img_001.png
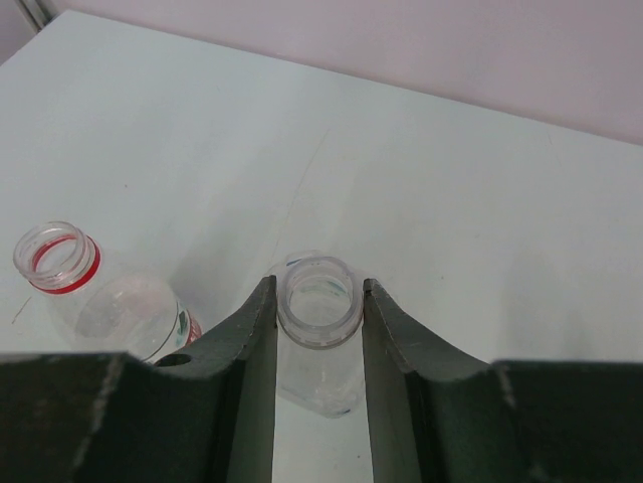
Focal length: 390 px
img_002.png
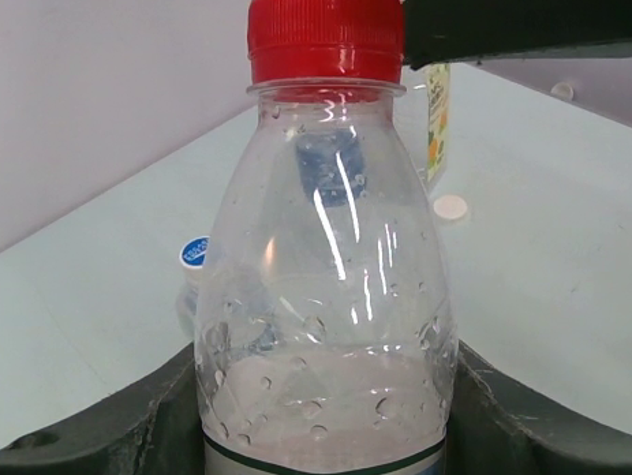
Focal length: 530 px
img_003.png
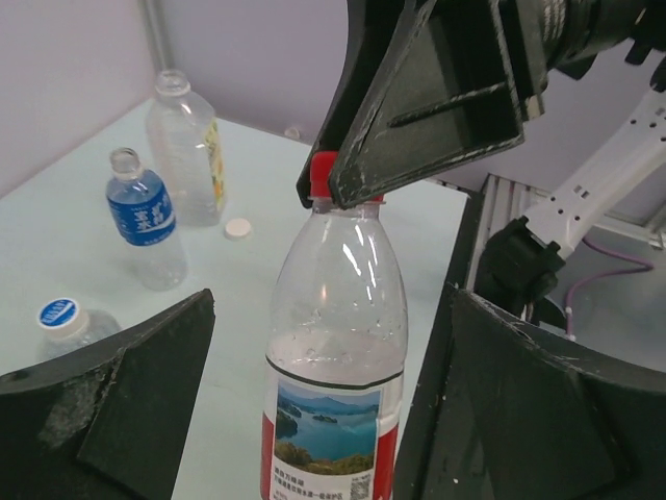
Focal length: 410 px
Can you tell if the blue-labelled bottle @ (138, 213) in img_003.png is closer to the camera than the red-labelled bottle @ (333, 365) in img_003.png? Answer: No.
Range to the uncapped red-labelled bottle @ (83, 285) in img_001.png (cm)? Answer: Approximately 18.3 centimetres.
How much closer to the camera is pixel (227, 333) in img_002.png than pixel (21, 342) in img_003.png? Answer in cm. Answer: 38.9 centimetres.
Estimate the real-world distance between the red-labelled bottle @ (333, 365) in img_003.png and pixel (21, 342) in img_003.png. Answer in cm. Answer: Approximately 51.5 centimetres.
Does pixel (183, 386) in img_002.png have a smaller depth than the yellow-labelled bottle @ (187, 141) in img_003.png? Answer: Yes.
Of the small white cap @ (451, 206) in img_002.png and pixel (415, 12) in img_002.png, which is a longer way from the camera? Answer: The small white cap @ (451, 206) in img_002.png.
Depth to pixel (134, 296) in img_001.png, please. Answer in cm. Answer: Approximately 21.5 centimetres.
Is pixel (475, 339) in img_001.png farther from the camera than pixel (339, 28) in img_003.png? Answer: No.
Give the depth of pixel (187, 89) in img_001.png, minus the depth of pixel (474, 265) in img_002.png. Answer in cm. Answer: -7.8 centimetres.
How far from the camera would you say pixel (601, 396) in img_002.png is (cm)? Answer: Approximately 43.1 centimetres.
